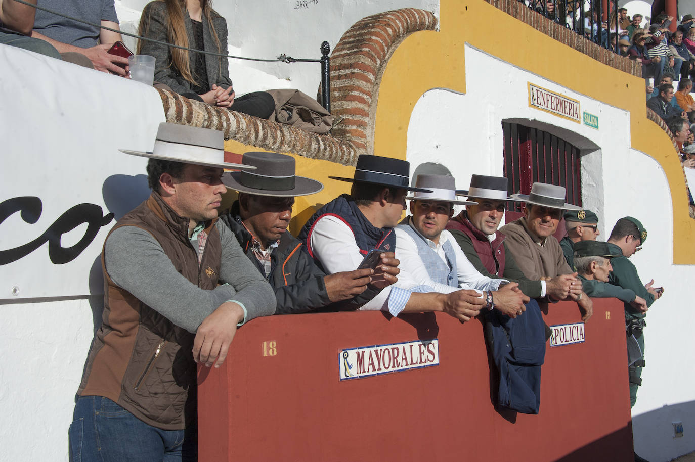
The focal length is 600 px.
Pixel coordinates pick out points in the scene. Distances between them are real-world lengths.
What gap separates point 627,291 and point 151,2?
14.8 ft

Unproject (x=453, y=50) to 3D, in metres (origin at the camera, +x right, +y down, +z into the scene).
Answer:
(1.02, -1.74, 5.80)

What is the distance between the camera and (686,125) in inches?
466

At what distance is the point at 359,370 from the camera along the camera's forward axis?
2854 millimetres

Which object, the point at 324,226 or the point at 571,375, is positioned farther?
the point at 571,375

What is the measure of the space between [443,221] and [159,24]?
2301 mm

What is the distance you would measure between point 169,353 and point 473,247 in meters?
2.54

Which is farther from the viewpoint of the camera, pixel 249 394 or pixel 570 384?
pixel 570 384

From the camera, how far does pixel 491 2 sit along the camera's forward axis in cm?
630

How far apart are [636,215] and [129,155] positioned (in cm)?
720

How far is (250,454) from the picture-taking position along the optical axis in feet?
7.75

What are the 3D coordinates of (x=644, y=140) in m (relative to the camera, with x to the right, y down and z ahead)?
(4.14, -1.27, 8.42)

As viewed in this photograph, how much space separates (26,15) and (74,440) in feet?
6.68

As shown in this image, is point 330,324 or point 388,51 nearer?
point 330,324

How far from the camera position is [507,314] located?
3.42 meters

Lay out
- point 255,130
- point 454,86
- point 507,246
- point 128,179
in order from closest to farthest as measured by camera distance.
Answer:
1. point 128,179
2. point 255,130
3. point 507,246
4. point 454,86

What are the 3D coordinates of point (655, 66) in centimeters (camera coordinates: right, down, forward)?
(757, -404, 1485)

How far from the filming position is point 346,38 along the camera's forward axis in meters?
5.28

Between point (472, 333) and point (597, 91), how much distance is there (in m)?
5.46

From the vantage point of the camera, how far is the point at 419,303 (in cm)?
307

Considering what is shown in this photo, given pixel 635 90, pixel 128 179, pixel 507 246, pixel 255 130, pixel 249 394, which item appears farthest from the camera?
pixel 635 90

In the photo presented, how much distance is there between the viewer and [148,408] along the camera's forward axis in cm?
226

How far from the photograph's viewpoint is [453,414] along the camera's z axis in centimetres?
333
